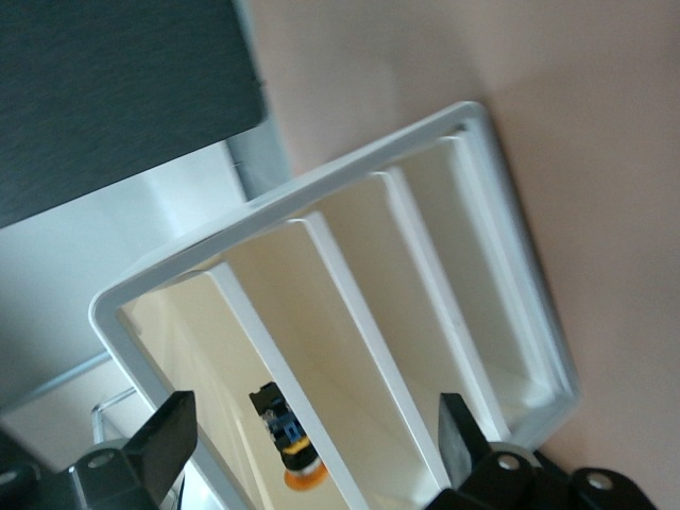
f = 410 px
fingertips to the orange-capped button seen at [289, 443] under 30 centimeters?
Yes
